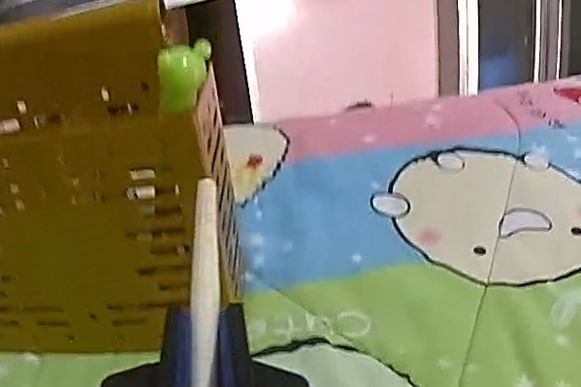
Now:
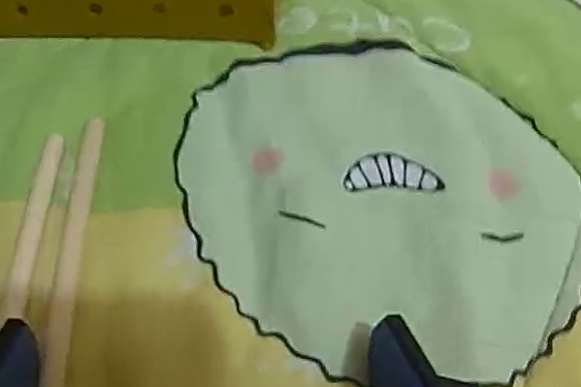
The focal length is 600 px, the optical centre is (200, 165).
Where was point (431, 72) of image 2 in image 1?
[340, 355]
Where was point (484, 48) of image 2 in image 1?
[380, 329]
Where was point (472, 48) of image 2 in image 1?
[371, 330]
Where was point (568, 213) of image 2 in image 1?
out of view
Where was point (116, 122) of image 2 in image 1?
out of view
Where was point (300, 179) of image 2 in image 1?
out of view
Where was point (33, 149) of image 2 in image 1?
out of view
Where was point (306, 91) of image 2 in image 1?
hidden
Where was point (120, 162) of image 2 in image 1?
out of view
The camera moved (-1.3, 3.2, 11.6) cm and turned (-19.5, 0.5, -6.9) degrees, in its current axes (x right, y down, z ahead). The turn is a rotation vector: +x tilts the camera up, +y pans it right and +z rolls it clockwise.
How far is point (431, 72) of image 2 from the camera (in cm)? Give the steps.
Match in image 1: (340, 355)
Lens distortion: too large to triangulate
Depth by eye ≈ 17.6 cm
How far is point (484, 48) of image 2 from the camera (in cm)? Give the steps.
Match in image 1: (380, 329)
Lens distortion: too large to triangulate
Depth by eye ≈ 18.3 cm
